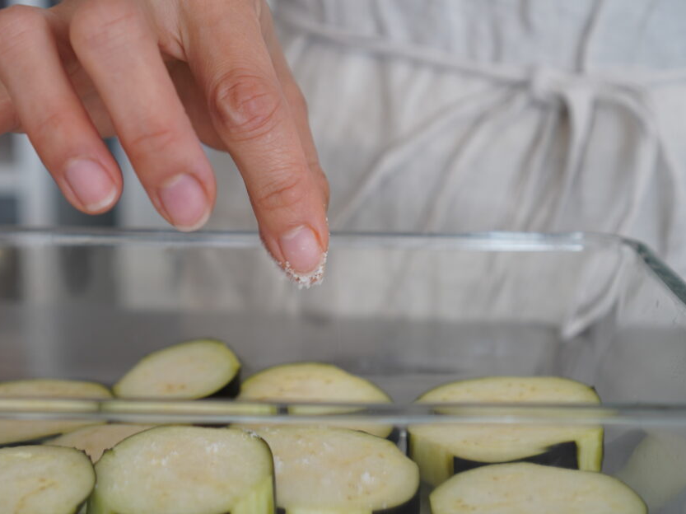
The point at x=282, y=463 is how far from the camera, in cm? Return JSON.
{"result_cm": 41.9}
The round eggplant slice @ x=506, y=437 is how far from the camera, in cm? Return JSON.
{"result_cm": 40.3}
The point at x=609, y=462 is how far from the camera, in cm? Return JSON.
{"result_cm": 42.2}
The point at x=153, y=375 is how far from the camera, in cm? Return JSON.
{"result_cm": 54.7}
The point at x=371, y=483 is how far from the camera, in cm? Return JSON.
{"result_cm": 42.6}
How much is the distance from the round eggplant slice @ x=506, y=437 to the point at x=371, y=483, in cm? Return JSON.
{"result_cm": 5.1}
